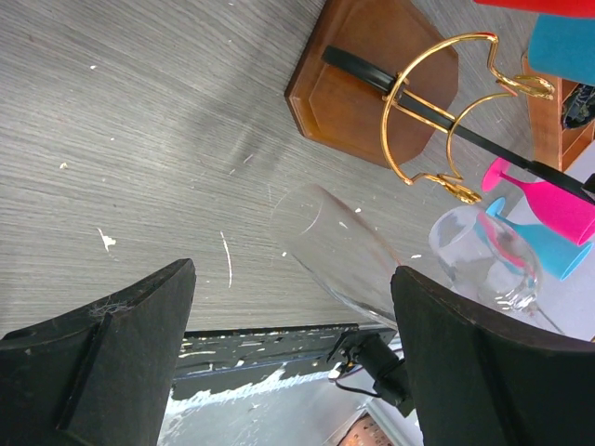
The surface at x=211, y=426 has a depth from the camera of 21.0 inches.
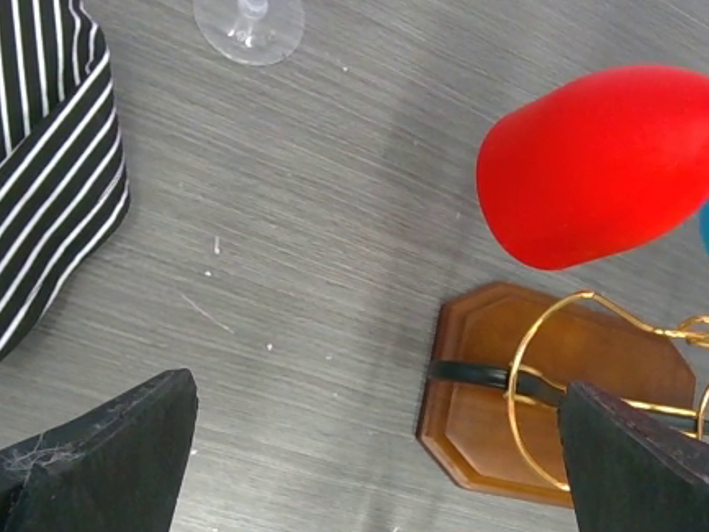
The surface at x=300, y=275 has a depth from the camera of 15.5 inches.
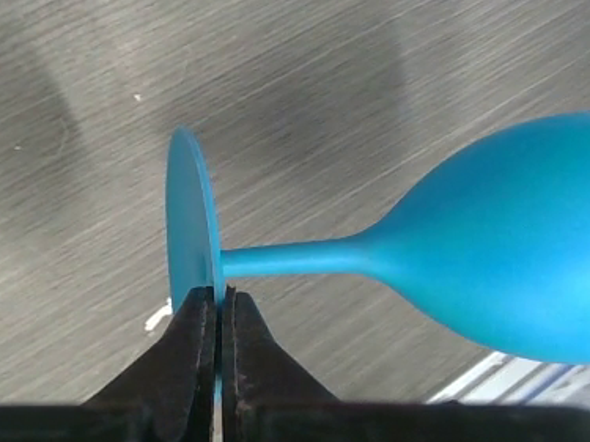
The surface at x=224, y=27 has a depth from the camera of 9.4 inches.
